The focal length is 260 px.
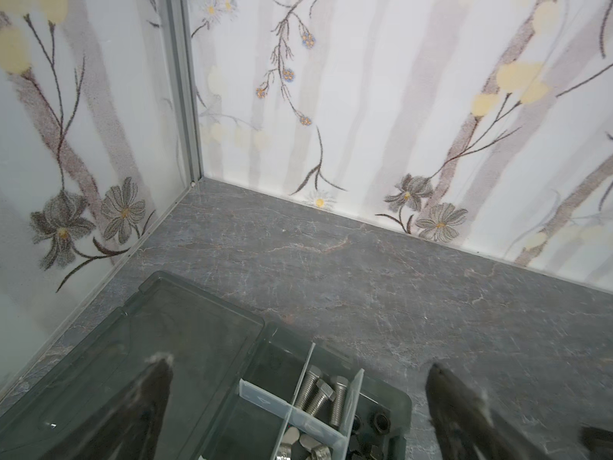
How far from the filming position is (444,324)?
45.5 centimetres

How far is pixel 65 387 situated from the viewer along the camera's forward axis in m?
0.290

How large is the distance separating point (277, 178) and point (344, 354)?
387 mm

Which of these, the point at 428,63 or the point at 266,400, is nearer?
the point at 266,400

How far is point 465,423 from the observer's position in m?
0.074

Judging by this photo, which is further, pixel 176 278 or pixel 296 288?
pixel 296 288

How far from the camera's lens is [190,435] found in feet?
0.939

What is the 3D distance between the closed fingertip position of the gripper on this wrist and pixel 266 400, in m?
0.237

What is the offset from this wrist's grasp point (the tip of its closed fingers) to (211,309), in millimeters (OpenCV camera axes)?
(-137, 60, 282)

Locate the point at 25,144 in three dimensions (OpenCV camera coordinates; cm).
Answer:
(-31.7, -9.0, 27.7)

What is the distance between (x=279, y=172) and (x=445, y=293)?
0.419m

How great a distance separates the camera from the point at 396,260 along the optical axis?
539mm

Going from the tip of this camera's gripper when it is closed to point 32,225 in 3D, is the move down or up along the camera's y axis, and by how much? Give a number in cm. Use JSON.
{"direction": "up", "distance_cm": 5.6}

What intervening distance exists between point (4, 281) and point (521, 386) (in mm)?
710

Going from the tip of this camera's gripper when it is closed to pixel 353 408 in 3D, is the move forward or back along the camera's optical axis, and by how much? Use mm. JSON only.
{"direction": "forward", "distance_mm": 191}

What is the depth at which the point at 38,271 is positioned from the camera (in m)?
0.324

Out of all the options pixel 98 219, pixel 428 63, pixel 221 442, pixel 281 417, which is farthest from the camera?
pixel 428 63

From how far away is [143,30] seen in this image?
1.265ft

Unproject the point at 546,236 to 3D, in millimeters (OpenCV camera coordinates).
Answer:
(529, 12, 586)

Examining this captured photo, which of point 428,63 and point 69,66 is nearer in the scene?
point 69,66

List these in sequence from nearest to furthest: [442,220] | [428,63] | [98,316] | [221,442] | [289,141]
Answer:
[221,442] → [98,316] → [428,63] → [289,141] → [442,220]

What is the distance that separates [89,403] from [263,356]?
0.204 metres

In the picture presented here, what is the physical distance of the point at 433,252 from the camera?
578mm

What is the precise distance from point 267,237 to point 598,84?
59.4cm

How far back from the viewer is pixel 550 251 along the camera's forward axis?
0.606 metres

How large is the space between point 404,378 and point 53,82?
575 mm

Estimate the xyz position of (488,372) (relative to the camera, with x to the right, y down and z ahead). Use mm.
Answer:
(282, 206, 411)
